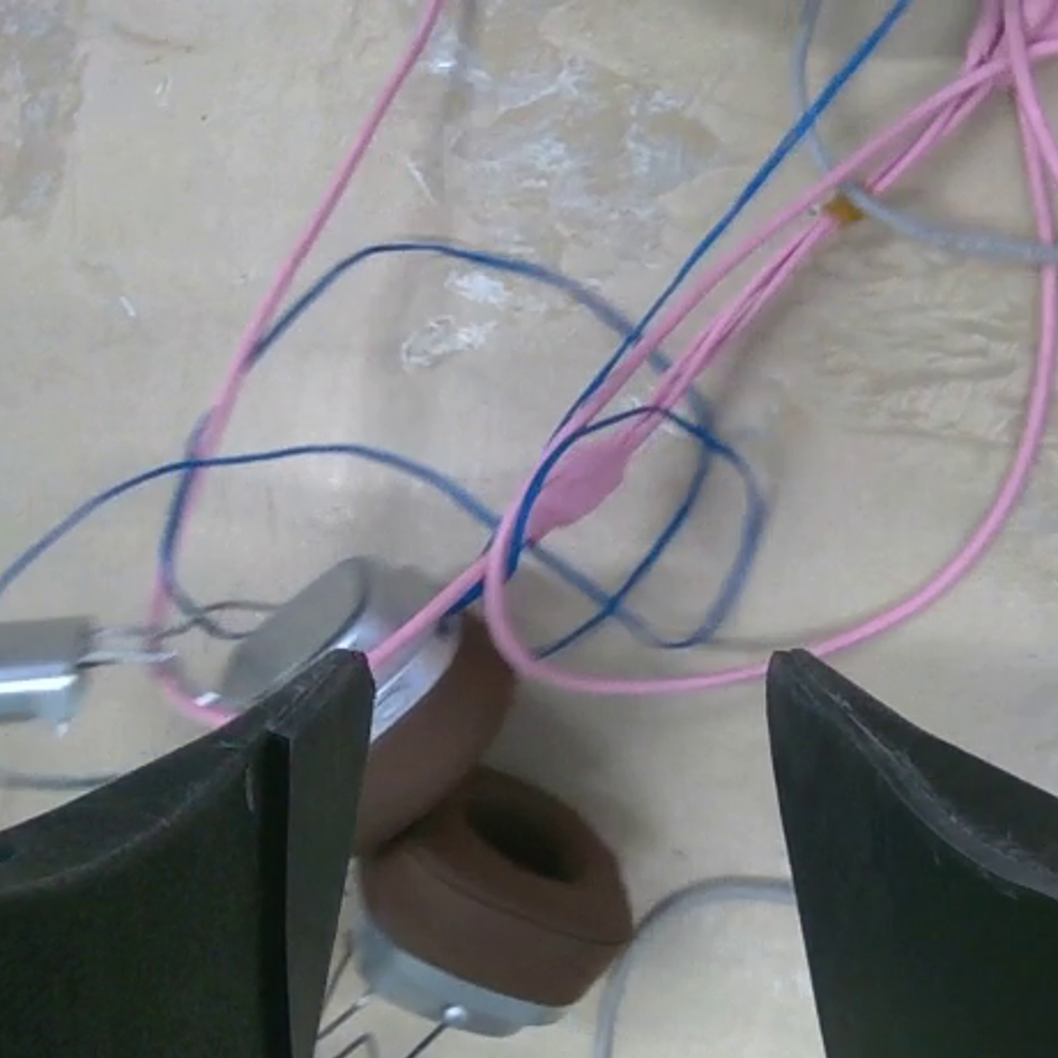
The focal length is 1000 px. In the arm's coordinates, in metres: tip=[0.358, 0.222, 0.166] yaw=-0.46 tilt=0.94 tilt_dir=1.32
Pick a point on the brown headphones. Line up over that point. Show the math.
Brown headphones: pixel (495, 932)
Going straight down, the gripper lands at: (713, 628)
Error right in the picture: about -0.046 m
Error up in the picture: about -0.074 m
Picture right, in the arm's axes = (cos(yaw), sin(yaw)) = (cos(-0.46), sin(-0.46)) = (0.896, -0.444)
Picture up, in the arm's axes = (-sin(yaw), cos(yaw)) = (0.444, 0.896)
Move = error right * picture right + error up * picture up = -0.046 * (0.896, -0.444) + (-0.074) * (0.444, 0.896) = (-0.074, -0.046) m
New position = tip + move = (0.358, 0.222) + (-0.074, -0.046) = (0.284, 0.176) m
Distance to move = sqrt((-0.074)^2 + (-0.046)^2) = 0.087 m
Already lined up (within 0.02 m)? 0.087 >= 0.02, so no
